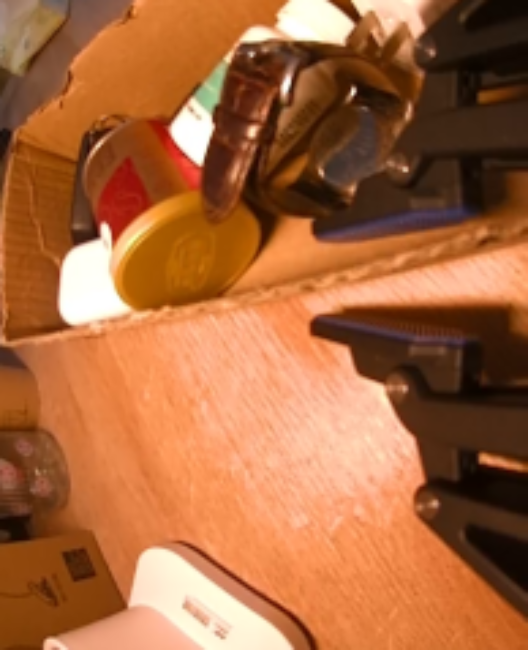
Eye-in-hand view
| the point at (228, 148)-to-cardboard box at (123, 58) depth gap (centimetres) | 5.1 |
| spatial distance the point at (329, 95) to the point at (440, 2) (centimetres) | 5.0 |
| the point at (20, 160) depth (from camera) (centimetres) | 17.9 |
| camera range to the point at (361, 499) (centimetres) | 12.6 |
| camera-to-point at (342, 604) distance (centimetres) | 12.2 |
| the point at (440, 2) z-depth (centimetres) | 7.5 |
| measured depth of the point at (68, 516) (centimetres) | 23.6 |
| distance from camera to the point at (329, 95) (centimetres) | 8.7 |
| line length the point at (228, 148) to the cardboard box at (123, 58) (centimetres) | 10.9 |
